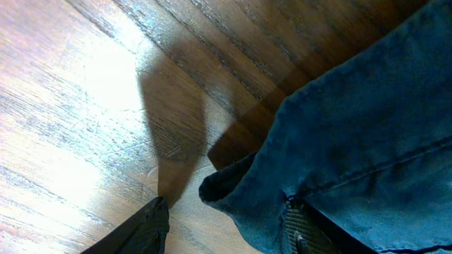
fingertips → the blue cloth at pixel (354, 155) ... 5.3 centimetres.
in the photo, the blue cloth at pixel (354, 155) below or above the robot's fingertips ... Above.
